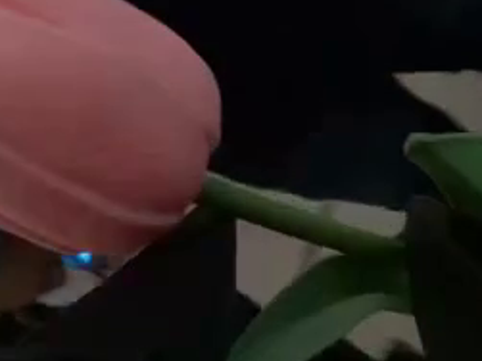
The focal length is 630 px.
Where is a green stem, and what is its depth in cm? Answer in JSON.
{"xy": [292, 221], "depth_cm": 10.6}
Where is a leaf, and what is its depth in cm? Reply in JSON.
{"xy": [352, 285], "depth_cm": 11.1}
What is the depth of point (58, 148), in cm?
9.9
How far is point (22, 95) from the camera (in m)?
0.097
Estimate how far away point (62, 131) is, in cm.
9.9
